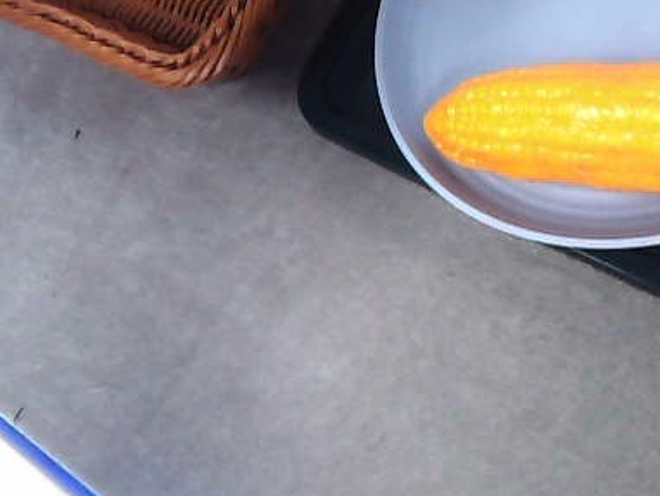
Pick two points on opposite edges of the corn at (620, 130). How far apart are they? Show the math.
True span: about 4.4 cm
Edges: (617, 187), (624, 64)
Span in pixels = sqrt((624 - 617)^2 + (187 - 64)^2) = 123 px
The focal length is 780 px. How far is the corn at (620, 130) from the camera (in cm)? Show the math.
Distance = focal length * true span / span in pixels = 780 * 4.4 / 123 = 27.9 cm
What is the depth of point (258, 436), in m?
0.360
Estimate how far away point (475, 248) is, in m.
0.339
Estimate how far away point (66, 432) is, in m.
0.401
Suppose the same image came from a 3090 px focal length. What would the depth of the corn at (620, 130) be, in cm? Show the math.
Distance = focal length * true span / span in pixels = 3090 * 4.4 / 123 = 110.5 cm
